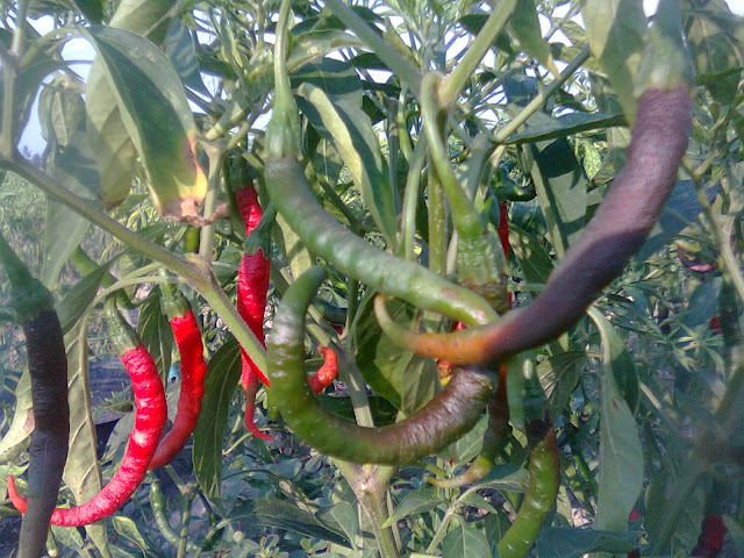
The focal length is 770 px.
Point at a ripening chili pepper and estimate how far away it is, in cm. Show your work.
Pixel: (587, 249)
Endpoints: (459, 363), (689, 98)
Size in pixels = √((689 − 459)² + (363 − 98)²) = 351 px
True size ≈ 11.7 cm
Depth = focal length × true size ÷ size in pixels = 770 × 11.7 ÷ 351 = 25.7 cm
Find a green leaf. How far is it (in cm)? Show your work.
Pixel: (615, 438)
Endpoints: (601, 313), (620, 529)
Size in pixels = √((620 − 601)² + (529 − 313)²) = 217 px
True size ≈ 10.8 cm
Depth = focal length × true size ÷ size in pixels = 770 × 10.8 ÷ 217 = 38.3 cm
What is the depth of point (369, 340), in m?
0.445
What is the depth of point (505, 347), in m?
0.264
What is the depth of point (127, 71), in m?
0.338
